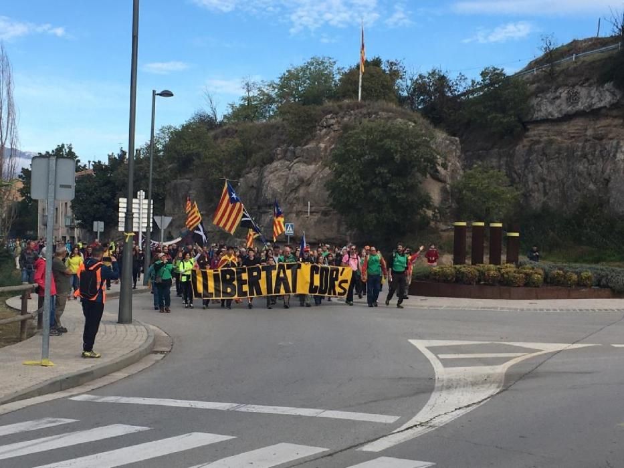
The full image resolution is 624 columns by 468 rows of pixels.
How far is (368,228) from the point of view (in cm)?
4306

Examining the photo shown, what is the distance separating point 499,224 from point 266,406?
20.2m

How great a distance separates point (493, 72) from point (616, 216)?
1458cm

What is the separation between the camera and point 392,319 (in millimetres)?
17297

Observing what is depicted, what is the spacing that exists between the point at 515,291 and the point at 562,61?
1550 inches

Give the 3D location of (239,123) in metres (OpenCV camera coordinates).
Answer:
(-6.96, -10.57, 68.38)

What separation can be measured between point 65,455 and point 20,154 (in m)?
30.9

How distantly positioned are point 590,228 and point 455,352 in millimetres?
37372

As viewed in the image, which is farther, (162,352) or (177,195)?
(177,195)

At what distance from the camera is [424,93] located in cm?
6212

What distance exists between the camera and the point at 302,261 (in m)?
22.5

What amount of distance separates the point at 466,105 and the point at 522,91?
4.75 m

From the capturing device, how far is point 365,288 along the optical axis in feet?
83.2

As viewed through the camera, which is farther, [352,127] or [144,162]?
[144,162]

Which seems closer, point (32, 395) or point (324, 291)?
point (32, 395)

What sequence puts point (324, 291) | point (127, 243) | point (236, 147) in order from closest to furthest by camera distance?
point (127, 243), point (324, 291), point (236, 147)

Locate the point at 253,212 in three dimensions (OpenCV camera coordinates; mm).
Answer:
(-4561, -1684, 55469)

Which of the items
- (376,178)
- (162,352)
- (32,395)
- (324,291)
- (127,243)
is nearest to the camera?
(32,395)

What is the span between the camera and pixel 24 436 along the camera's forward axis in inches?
269

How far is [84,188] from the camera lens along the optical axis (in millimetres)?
70188

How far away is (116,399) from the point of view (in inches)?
341

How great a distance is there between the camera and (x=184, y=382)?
9.80 meters

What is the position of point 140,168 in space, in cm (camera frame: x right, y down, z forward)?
(-1628, -618, 6781)
